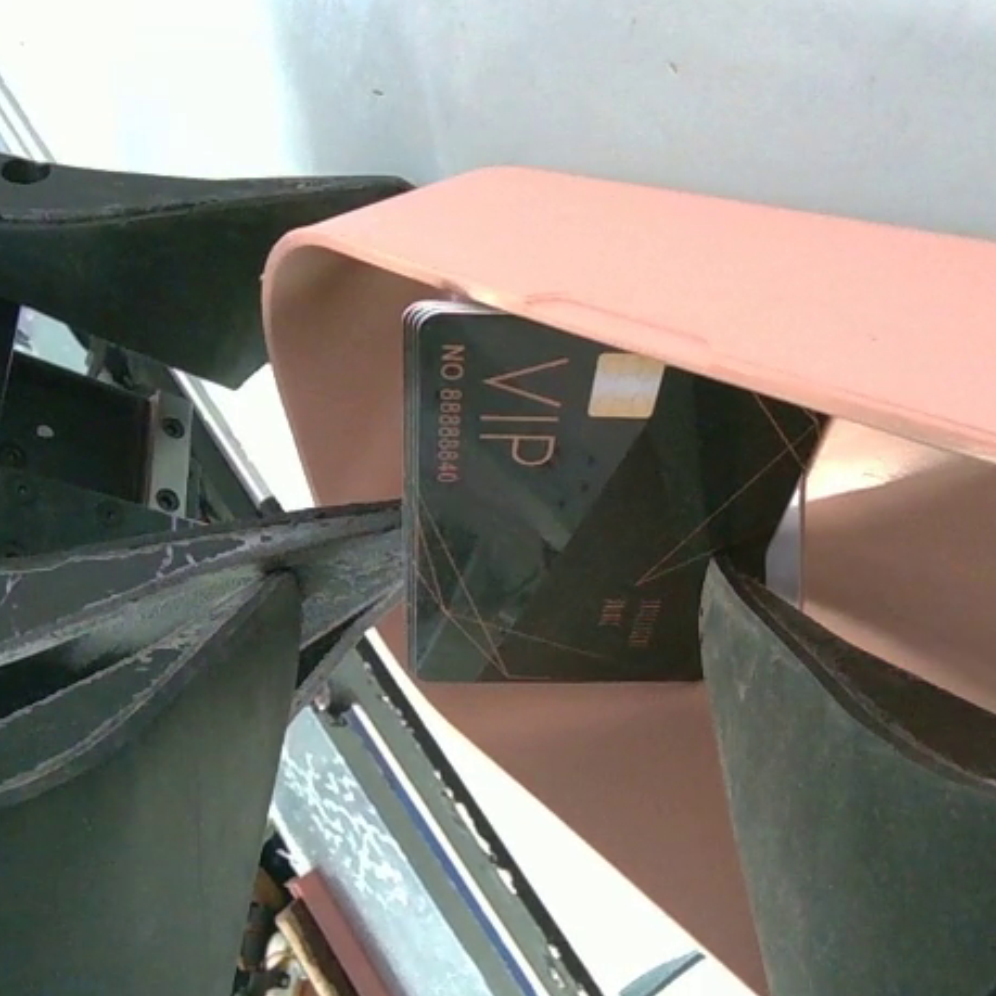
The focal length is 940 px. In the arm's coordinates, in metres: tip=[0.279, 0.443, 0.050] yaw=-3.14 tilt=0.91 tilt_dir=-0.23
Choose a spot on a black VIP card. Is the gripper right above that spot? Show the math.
Black VIP card: at (604, 467)
Going straight down, the gripper lands at: (496, 583)
Gap right in the image ≈ 0.010 m
Gap up in the image ≈ 0.026 m
Image right, in the arm's axes = (cos(yaw), sin(yaw)) = (cos(-3.14), sin(-3.14)) = (-1.000, -0.002)
Image up, in the arm's axes = (-sin(yaw), cos(yaw)) = (0.002, -1.000)
Move = gap right * image right + gap up * image up = 0.010 * (-1.000, -0.002) + 0.026 * (0.002, -1.000) = (-0.010, -0.026) m
New position = tip + move = (0.279, 0.443) + (-0.010, -0.026) = (0.269, 0.417) m
Distance to move = sqrt((-0.010)^2 + (-0.026)^2) = 0.028 m
Lined up (within 0.02 m)? 0.028 >= 0.02, so no
